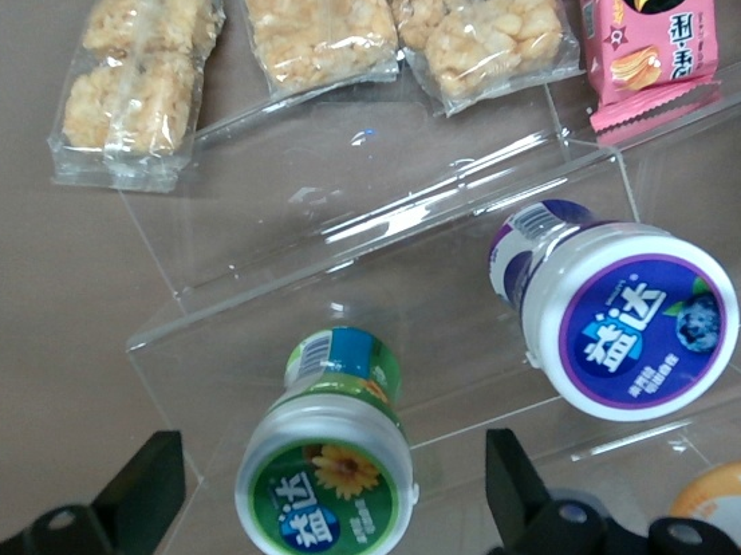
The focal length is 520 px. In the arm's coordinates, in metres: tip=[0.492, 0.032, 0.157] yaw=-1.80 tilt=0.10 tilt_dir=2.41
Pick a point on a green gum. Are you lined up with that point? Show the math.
Green gum: pixel (327, 483)
Where the gripper would land: (339, 435)
Error right in the image ≈ -0.004 m
Error up in the image ≈ -0.013 m
Image right, in the arm's axes = (cos(yaw), sin(yaw)) = (cos(-1.80), sin(-1.80)) = (-0.227, -0.974)
Image up, in the arm's axes = (-sin(yaw), cos(yaw)) = (0.974, -0.227)
Move = error right · image right + error up · image up = -0.004 · (-0.227, -0.974) + (-0.013) · (0.974, -0.227) = (-0.012, 0.007) m
Goal = tip + move = (0.492, 0.032) + (-0.012, 0.007) = (0.480, 0.039) m
Distance to move = √((-0.012)² + 0.007²) = 0.014 m
Lined up (within 0.02 m)? 0.014 < 0.02, so yes
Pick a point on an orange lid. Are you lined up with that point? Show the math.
Orange lid: pixel (738, 499)
Where the gripper would land: (339, 435)
Error right in the image ≈ 0.122 m
Error up in the image ≈ -0.024 m
Image right, in the arm's axes = (cos(yaw), sin(yaw)) = (cos(-1.80), sin(-1.80)) = (-0.227, -0.974)
Image up, in the arm's axes = (-sin(yaw), cos(yaw)) = (0.974, -0.227)
Move = error right · image right + error up · image up = 0.122 · (-0.227, -0.974) + (-0.024) · (0.974, -0.227) = (-0.051, -0.113) m
Goal = tip + move = (0.492, 0.032) + (-0.051, -0.113) = (0.441, -0.081) m
Distance to move = √((-0.051)² + (-0.113)²) = 0.124 m
Lined up (within 0.02 m)? 0.124 ≥ 0.02, so no
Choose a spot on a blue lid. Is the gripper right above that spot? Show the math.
Blue lid: pixel (630, 321)
Where the gripper would land: (339, 435)
Error right in the image ≈ 0.081 m
Error up in the image ≈ 0.037 m
Image right, in the arm's axes = (cos(yaw), sin(yaw)) = (cos(-1.80), sin(-1.80)) = (-0.227, -0.974)
Image up, in the arm's axes = (-sin(yaw), cos(yaw)) = (0.974, -0.227)
Move = error right · image right + error up · image up = 0.081 · (-0.227, -0.974) + 0.037 · (0.974, -0.227) = (0.018, -0.087) m
Goal = tip + move = (0.492, 0.032) + (0.018, -0.087) = (0.510, -0.055) m
Distance to move = √(0.018² + (-0.087)²) = 0.089 m
Lined up (within 0.02 m)? 0.089 ≥ 0.02, so no
